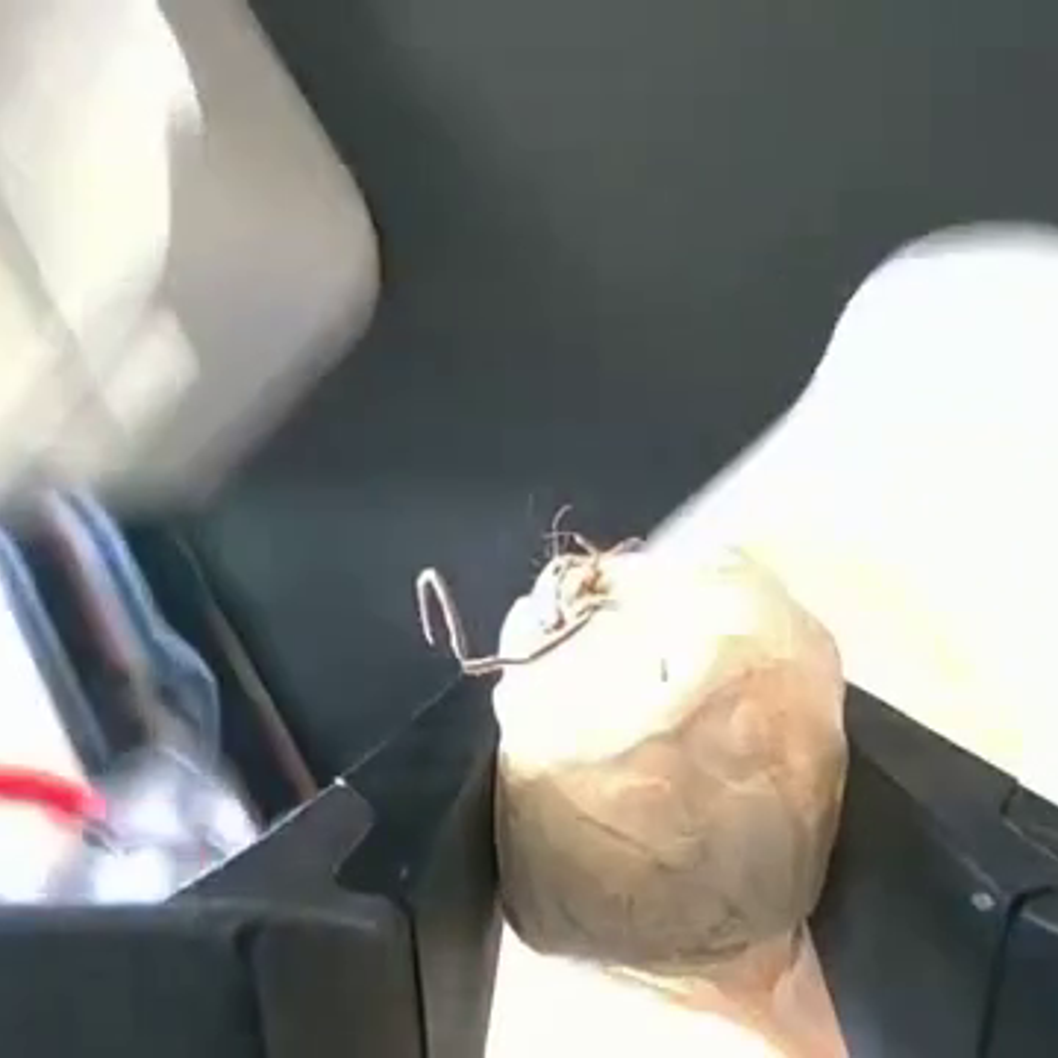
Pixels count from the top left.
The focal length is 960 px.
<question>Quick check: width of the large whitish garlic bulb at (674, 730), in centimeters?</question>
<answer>3.0 cm.</answer>
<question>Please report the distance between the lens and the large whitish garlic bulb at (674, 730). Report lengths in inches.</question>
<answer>3.2 in.</answer>
